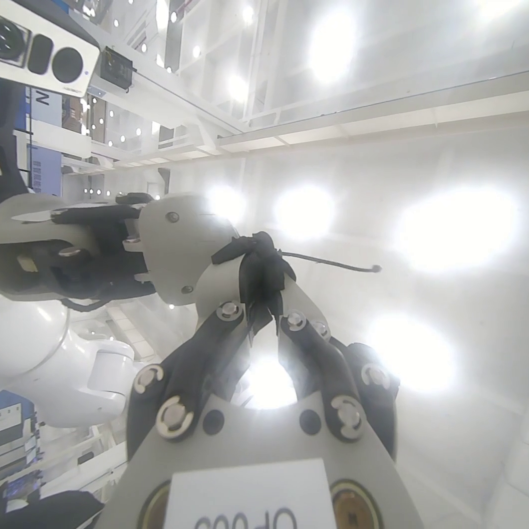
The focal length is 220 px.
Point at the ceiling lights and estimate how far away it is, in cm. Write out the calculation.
Location: (329, 42)
Edge pixels: (311, 42), (353, 52)
Size in the image = sqrt((353 - 311)**2 + (52 - 42)**2) = 43 px
Physical size ~ 78.9 cm
Distance = focal length * physical size / size in the image = 220 * 78.9 / 43 = 403.7 cm
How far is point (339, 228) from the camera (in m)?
4.528
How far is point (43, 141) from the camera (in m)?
4.460
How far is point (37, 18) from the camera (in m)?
0.099
